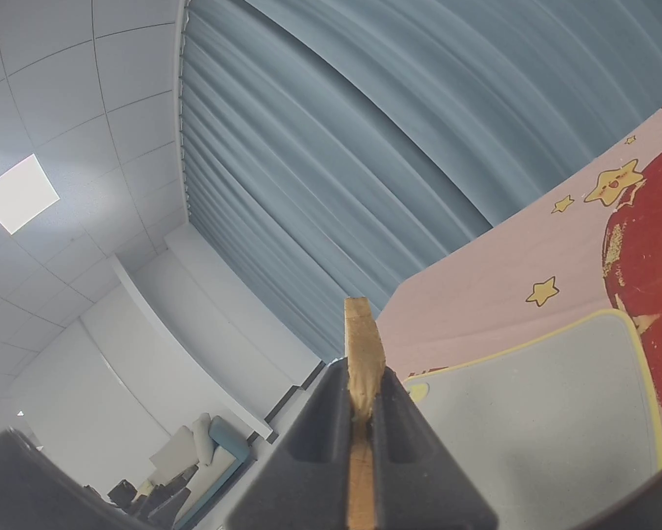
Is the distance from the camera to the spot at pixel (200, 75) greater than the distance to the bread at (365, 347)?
yes
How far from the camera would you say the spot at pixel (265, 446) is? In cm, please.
That's 267.1cm.
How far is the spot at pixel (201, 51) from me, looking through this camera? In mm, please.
I'd say 1269mm.
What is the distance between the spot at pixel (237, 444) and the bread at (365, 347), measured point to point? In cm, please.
roughly 342.4cm
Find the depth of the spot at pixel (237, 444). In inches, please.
That's 102.1in.
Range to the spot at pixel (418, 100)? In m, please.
0.767m from the camera.
